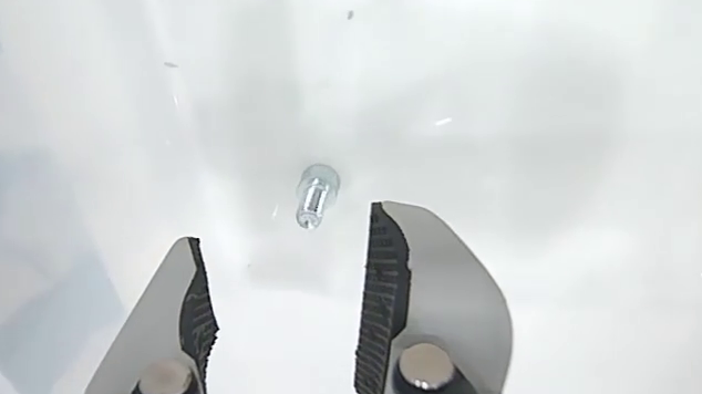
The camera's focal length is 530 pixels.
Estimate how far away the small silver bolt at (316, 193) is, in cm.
16.9
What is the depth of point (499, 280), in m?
0.184
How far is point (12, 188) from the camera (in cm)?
18.3
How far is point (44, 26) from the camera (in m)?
0.146
